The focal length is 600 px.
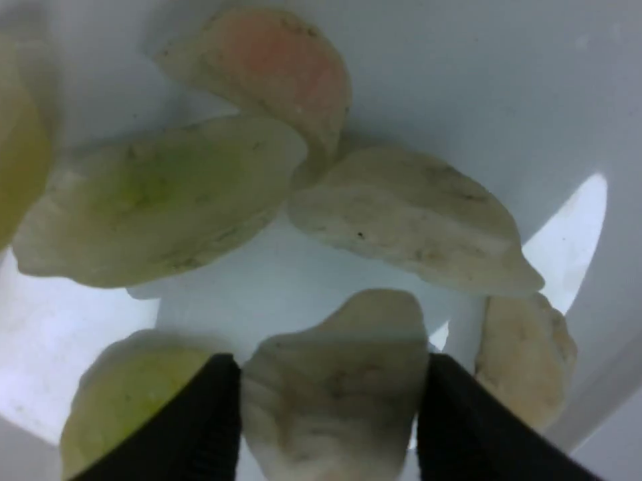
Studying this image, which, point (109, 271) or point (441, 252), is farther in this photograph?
point (441, 252)

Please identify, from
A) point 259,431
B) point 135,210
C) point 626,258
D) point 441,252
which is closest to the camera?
point 259,431

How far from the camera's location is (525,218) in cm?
16.9

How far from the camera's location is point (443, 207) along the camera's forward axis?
0.145m

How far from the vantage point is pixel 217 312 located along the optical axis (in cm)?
15.1

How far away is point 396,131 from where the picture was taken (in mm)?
154

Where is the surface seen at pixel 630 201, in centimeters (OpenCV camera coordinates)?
(9.0, -1.1, 17.6)

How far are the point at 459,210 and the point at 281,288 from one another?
0.048 m

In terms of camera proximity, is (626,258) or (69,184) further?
(626,258)

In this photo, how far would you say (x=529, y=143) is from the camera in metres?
0.164

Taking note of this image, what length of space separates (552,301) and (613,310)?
2.2 cm

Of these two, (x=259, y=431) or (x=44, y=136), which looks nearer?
(x=259, y=431)

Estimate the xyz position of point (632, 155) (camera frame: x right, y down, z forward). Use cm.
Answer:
(8.8, -2.4, 17.2)

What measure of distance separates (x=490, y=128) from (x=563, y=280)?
0.170 ft

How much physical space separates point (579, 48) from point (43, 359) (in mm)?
156

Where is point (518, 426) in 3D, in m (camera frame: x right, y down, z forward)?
(0.029, 0.027, 0.087)

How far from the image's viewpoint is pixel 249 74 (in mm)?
133

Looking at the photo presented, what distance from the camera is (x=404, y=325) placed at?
106mm

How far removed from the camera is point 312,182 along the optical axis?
0.135 metres

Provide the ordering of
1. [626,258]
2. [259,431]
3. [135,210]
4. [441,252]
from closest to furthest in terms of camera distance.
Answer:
[259,431] < [135,210] < [441,252] < [626,258]

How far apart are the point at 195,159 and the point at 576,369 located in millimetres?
132

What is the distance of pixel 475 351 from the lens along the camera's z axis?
0.173m

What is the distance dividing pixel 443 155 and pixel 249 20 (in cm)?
6.0
